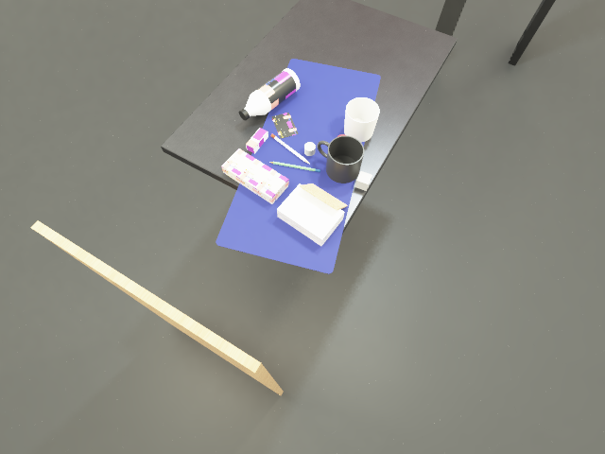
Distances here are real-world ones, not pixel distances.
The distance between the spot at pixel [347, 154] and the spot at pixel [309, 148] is 10.3cm.
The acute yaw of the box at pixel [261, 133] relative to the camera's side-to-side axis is 59 deg.
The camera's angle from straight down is 27 deg.
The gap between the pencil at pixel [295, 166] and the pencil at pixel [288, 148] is 1.2cm.
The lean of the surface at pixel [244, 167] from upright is 90 deg.
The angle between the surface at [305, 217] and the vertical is 90 deg.
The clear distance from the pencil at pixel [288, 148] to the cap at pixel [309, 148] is 1.2cm.
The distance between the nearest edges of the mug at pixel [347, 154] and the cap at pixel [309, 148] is 1.3cm.
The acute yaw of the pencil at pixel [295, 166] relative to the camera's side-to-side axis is 12 deg.
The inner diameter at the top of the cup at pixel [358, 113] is 8.5cm.
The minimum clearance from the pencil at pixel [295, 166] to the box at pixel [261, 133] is 5.1cm.
